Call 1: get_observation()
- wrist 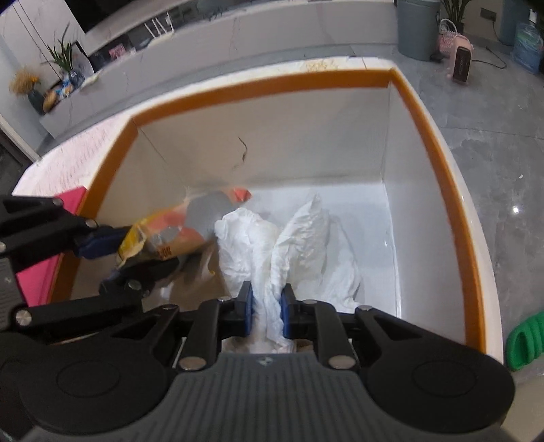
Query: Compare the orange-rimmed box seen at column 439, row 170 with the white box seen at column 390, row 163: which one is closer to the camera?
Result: The orange-rimmed box.
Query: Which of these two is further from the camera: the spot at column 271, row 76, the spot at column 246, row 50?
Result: The spot at column 246, row 50.
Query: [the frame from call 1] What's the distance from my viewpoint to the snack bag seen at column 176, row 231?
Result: 149 mm.
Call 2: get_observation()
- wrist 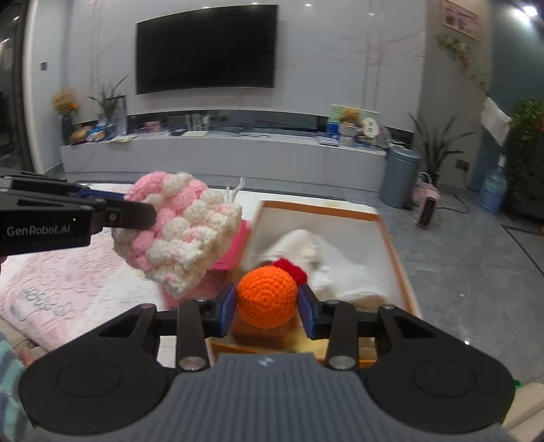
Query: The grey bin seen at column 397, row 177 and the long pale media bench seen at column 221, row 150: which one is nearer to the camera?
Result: The grey bin.
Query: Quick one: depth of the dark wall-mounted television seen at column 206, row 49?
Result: 1516 mm.
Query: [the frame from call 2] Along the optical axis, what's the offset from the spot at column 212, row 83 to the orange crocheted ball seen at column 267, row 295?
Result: -1541 mm.
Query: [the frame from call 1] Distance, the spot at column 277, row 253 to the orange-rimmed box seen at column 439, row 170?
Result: 90 mm.
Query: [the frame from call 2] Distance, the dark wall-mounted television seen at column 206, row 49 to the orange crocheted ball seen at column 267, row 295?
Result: 2015 mm.
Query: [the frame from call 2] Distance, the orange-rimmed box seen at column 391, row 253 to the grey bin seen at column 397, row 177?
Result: 1401 mm.
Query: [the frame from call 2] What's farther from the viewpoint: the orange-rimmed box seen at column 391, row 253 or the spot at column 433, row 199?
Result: The spot at column 433, row 199.
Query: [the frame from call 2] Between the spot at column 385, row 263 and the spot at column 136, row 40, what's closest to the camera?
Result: The spot at column 385, row 263.
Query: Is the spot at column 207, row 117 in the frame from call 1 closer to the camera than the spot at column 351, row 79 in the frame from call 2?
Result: Yes.
